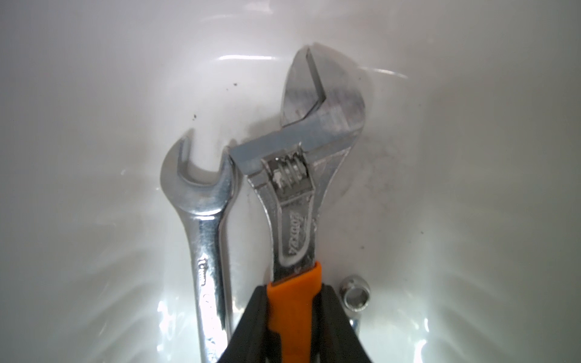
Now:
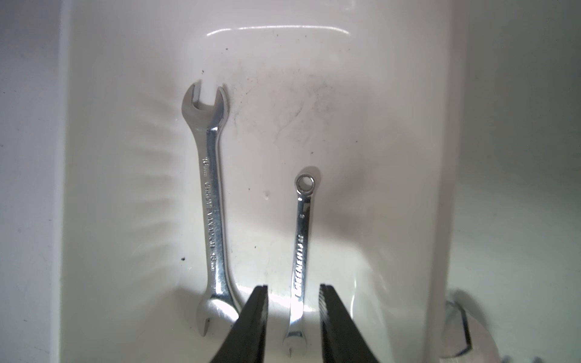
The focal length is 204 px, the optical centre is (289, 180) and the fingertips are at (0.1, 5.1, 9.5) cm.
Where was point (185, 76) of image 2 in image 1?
[165, 127]
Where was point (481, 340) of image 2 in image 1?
out of view
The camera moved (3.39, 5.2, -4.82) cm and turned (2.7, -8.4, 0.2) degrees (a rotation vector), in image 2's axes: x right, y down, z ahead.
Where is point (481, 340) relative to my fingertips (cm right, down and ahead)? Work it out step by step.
Match in image 1: out of view, so can't triangulate
Depth ≈ 12.6 cm
Right of the camera ≈ 12.0 cm
Down from the camera ≈ 9.3 cm
Offset = (right, down, depth) − fingertips = (12.0, 9.3, 12.6) − (0.1, 5.1, 9.5) = (11.9, 4.2, 3.1) cm
Is that point where the fingertips would close? no
